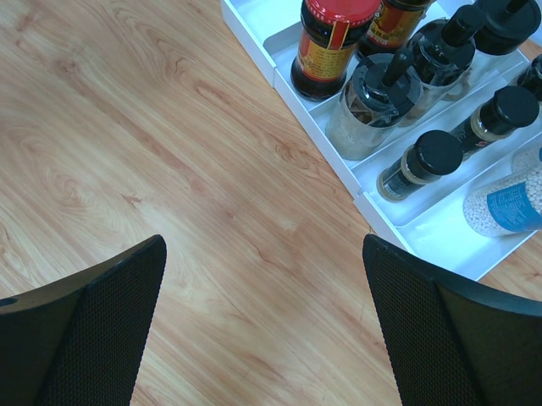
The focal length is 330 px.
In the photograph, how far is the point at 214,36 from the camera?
1.388 ft

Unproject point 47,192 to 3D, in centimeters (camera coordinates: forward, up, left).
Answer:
(36.7, 1.0, 24.9)

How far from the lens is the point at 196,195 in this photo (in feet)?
1.222

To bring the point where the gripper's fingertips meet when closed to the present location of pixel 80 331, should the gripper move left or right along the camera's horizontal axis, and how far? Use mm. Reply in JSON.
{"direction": "left", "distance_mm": 47}

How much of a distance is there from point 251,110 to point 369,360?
0.310 metres

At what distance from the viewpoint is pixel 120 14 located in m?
0.426

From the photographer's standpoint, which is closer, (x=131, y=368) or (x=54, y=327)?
(x=54, y=327)

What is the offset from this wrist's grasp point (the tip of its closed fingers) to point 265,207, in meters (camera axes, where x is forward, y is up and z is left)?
(0.223, 0.013, 0.001)

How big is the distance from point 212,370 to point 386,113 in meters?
0.297

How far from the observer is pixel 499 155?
1.292 feet

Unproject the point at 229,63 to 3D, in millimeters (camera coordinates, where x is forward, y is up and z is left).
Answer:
(414, 175, 48)

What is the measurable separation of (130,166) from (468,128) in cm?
36.8

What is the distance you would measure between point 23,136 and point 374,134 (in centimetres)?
39.7

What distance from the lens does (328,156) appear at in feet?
1.220

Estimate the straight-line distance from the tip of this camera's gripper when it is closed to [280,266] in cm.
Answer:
21.5

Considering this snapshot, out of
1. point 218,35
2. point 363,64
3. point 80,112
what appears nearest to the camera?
point 363,64

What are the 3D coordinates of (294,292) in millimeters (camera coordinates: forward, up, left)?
(351, -97, -29)

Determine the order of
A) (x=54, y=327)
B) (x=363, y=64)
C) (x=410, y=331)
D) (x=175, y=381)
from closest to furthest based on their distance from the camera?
(x=54, y=327) → (x=410, y=331) → (x=363, y=64) → (x=175, y=381)

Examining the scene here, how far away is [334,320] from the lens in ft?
1.135

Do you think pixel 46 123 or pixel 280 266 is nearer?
pixel 280 266

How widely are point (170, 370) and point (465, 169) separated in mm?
398

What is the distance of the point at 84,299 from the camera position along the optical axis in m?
0.084

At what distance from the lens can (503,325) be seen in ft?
0.207

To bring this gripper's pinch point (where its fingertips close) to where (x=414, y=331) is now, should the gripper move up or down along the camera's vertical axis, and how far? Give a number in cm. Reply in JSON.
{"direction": "down", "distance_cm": 2.0}

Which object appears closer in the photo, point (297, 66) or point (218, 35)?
point (297, 66)

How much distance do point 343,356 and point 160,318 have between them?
0.636 feet

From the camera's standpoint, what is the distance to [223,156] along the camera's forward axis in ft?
1.261
